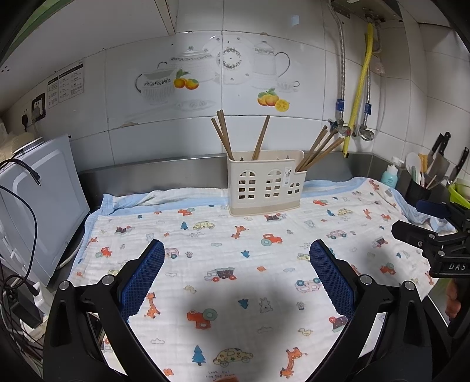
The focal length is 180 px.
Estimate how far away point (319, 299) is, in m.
0.235
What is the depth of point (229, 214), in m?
0.445
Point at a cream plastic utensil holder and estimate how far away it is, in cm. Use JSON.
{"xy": [266, 184], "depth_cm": 41.0}
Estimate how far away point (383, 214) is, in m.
0.421
